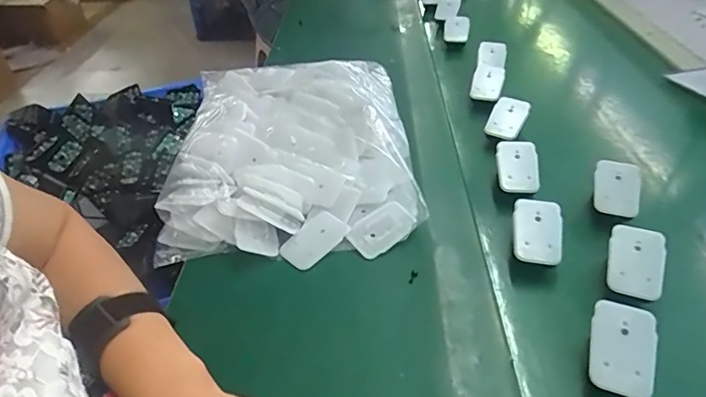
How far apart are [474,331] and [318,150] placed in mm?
258

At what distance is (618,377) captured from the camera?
1.153 feet

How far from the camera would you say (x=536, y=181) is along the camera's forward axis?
0.532 meters

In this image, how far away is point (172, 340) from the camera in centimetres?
34.9

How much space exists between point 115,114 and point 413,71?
1.784 ft

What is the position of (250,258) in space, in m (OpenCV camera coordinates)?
(-0.101, 0.059, 0.478)

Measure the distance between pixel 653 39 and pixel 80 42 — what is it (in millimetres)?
2284

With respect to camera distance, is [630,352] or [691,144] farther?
[691,144]

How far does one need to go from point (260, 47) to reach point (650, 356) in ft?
4.817

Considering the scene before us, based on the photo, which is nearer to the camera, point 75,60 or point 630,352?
point 630,352

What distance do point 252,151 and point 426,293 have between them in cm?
24.3

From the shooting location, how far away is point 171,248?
1.647 feet

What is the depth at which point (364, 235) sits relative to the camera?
49.2cm

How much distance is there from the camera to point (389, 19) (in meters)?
1.000

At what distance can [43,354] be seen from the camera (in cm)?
24.2

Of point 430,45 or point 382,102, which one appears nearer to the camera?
point 382,102

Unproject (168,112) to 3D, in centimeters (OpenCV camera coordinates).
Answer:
(-33.8, -15.8, 89.0)

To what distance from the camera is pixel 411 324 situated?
1.439ft

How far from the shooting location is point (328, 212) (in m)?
0.512

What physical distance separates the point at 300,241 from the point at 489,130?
29.2cm

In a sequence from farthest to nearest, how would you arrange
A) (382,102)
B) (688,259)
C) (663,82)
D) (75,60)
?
(75,60) → (688,259) → (663,82) → (382,102)

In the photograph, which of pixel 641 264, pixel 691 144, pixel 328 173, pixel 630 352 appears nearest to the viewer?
pixel 630 352

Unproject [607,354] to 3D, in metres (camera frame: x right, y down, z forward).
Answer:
(0.189, 0.116, 0.361)
